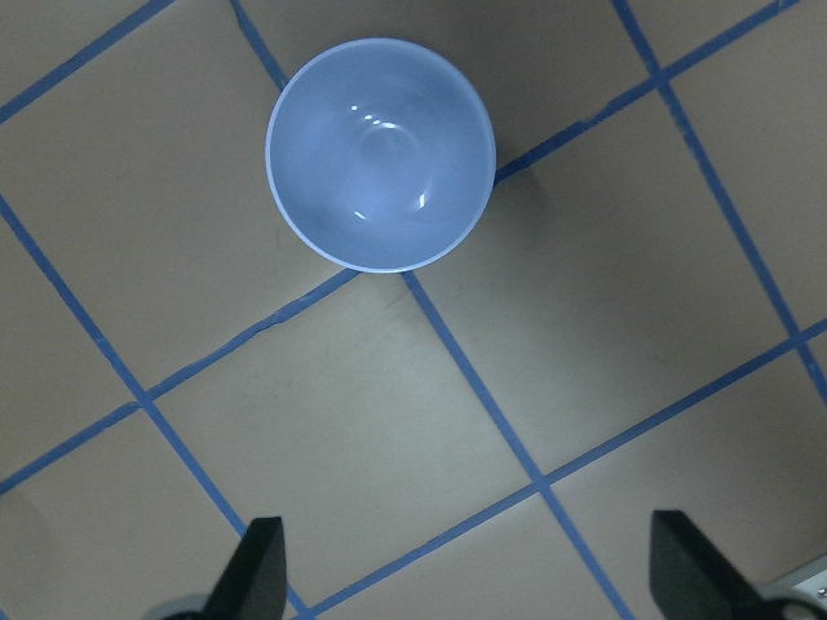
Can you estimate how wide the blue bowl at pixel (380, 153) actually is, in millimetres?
150 mm.
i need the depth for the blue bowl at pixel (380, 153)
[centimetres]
44.8 cm.
